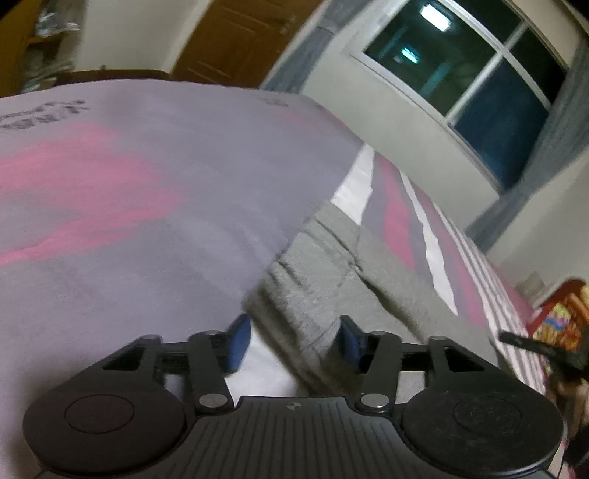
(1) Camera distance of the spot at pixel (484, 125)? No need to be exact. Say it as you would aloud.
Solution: one hundred fifty-three centimetres
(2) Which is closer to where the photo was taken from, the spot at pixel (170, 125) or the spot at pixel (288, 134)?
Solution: the spot at pixel (170, 125)
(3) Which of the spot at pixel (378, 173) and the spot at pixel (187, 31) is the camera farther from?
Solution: the spot at pixel (187, 31)
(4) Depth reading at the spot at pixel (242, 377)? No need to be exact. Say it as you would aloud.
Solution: thirteen centimetres
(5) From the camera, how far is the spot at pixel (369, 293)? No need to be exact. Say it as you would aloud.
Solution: seventeen centimetres
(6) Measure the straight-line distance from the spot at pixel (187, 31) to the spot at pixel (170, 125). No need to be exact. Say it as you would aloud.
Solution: two hundred five centimetres
